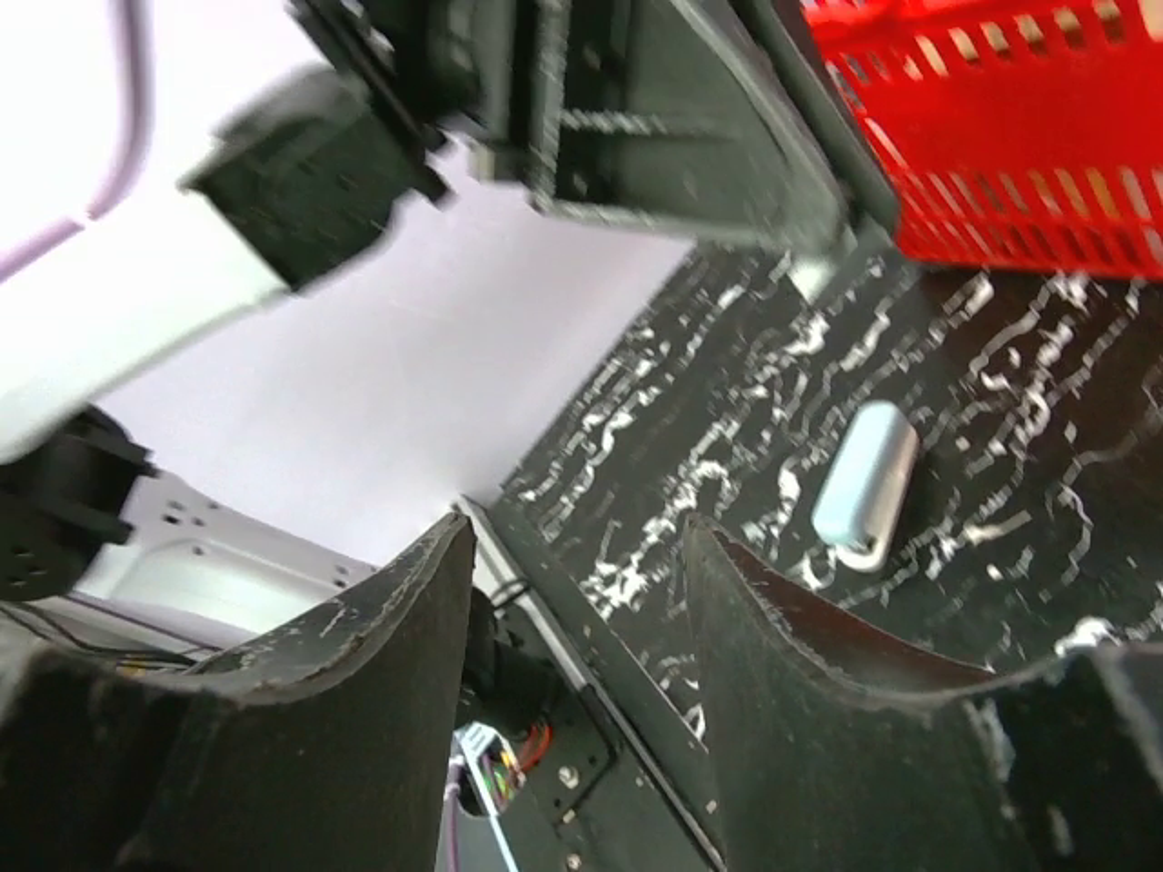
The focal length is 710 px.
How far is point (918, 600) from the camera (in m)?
0.420
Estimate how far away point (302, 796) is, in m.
0.060
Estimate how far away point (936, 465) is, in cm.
45.7
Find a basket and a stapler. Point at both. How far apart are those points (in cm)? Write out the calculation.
Basket: at (1018, 128), depth ≈ 36.3 cm
Stapler: at (864, 480), depth ≈ 43.3 cm
Offset across the image ≈ 19.3 cm
Depth offset = 43.3 - 36.3 = 7.0 cm
Straight-line distance = sqrt(offset across the image^2 + depth offset^2) = sqrt(19.3^2 + 7.0^2) = 20.5 cm
